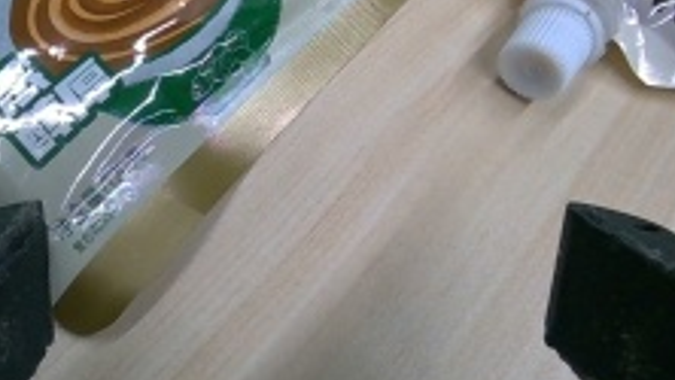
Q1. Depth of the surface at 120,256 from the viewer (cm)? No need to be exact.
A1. The surface at 120,256 sits about 12 centimeters away.

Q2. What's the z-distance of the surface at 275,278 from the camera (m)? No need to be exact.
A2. Estimated at 0.13 meters.

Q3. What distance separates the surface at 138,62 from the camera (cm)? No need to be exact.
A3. That's 13 centimeters.

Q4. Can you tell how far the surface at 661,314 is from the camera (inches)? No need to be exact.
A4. Its depth is about 3 inches.

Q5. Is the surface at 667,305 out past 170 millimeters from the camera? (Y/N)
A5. N

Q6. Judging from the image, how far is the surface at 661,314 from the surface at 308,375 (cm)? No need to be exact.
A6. That's roughly 7 centimeters.

